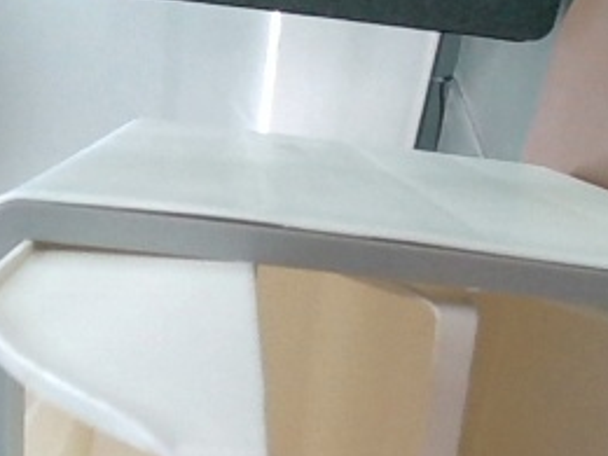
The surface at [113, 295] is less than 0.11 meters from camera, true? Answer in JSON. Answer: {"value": false}
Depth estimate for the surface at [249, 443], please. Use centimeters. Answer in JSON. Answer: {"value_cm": 12.4}
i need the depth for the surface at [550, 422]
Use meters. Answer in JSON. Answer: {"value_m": 0.293}
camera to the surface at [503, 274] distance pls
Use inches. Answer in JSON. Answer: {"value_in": 9.6}
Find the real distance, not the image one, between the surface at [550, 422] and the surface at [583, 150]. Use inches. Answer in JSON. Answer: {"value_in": 13.3}
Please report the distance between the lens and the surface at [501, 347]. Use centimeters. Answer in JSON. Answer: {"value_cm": 28.4}
